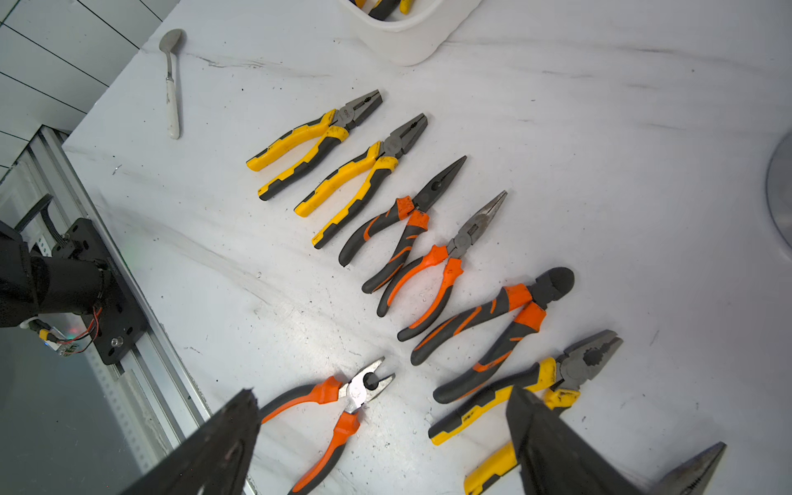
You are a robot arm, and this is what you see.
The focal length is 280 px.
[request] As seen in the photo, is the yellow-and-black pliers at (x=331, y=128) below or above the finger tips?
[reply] Above
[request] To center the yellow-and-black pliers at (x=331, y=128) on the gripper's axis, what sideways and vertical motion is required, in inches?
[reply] Left 2.5 in / up 2.4 in
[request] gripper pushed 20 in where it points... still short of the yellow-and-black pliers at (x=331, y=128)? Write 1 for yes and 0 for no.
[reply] 0
